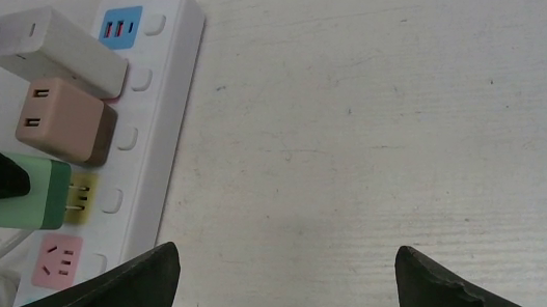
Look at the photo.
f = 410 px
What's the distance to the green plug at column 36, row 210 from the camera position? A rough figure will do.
22 cm
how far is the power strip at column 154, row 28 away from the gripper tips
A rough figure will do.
21 cm
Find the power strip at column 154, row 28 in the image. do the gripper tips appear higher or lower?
Lower
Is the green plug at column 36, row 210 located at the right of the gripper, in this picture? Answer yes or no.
No
